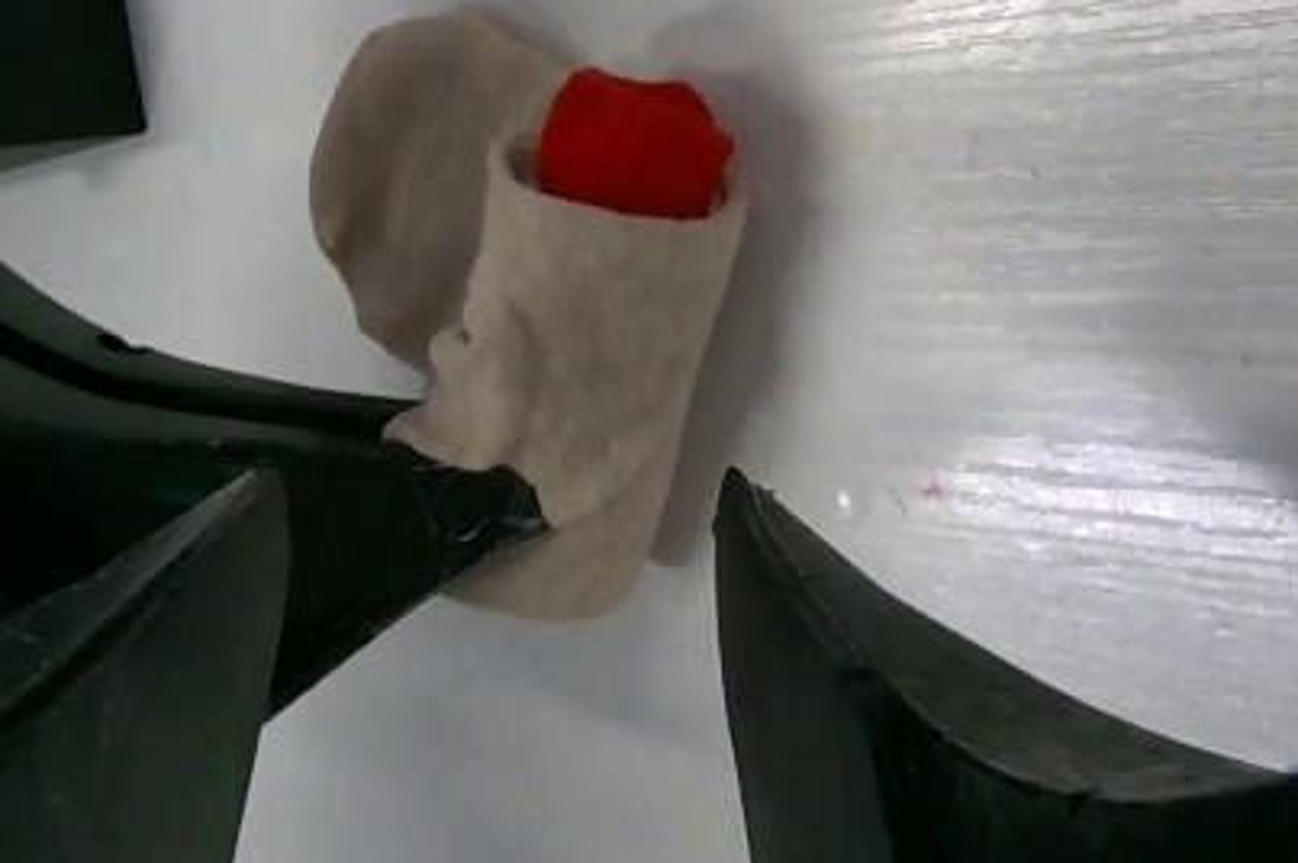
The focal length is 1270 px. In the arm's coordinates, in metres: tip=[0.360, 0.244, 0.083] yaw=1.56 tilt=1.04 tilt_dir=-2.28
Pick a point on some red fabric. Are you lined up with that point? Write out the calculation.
Red fabric: pixel (639, 149)
Where the gripper would land if lowered vertically: (883, 394)
Error right in the picture ≈ -0.027 m
Error up in the picture ≈ 0.036 m
Picture right, in the arm's axes = (cos(yaw), sin(yaw)) = (cos(1.56), sin(1.56)) = (0.011, 1.000)
Picture up, in the arm's axes = (-sin(yaw), cos(yaw)) = (-1.000, 0.011)
Move = error right × picture right + error up × picture up = -0.027 × (0.011, 1.000) + 0.036 × (-1.000, 0.011) = (-0.036, -0.027) m
Goal = tip + move = (0.360, 0.244) + (-0.036, -0.027) = (0.324, 0.217) m
Length of the move = √((-0.036)² + (-0.027)²) = 0.045 m
Lined up (within 0.02 m)? 0.045 ≥ 0.02, so no
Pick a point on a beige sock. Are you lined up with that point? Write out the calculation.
Beige sock: pixel (555, 320)
Where the gripper would land if lowered vertically: (883, 394)
Error right in the picture ≈ -0.034 m
Error up in the picture ≈ 0.010 m
Picture right, in the arm's axes = (cos(yaw), sin(yaw)) = (cos(1.56), sin(1.56)) = (0.011, 1.000)
Picture up, in the arm's axes = (-sin(yaw), cos(yaw)) = (-1.000, 0.011)
Move = error right × picture right + error up × picture up = -0.034 × (0.011, 1.000) + 0.010 × (-1.000, 0.011) = (-0.010, -0.034) m
Goal = tip + move = (0.360, 0.244) + (-0.010, -0.034) = (0.350, 0.210) m
Length of the move = √((-0.010)² + (-0.034)²) = 0.035 m
Lined up (within 0.02 m)? 0.035 ≥ 0.02, so no
